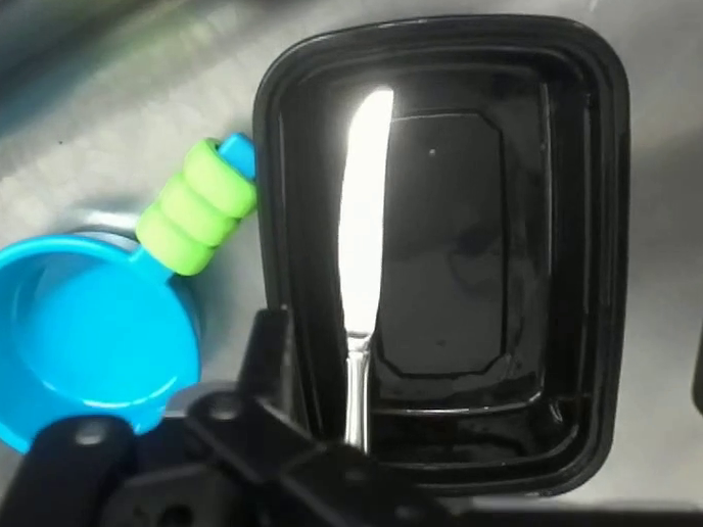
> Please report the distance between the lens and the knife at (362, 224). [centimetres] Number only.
34.8
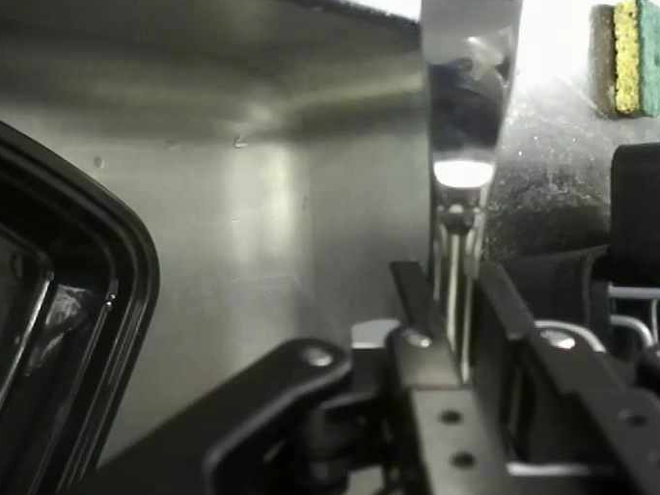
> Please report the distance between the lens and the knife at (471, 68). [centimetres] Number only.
13.7
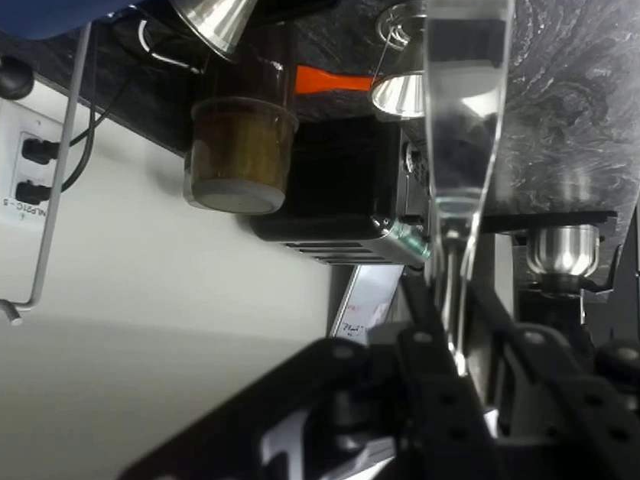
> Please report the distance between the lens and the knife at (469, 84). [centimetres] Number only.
14.4
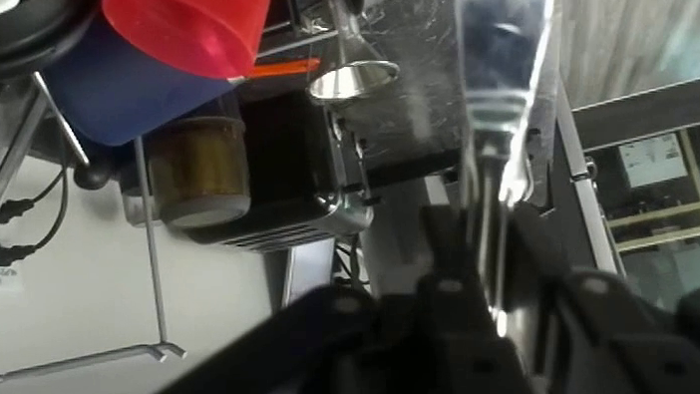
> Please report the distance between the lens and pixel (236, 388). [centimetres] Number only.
10.0
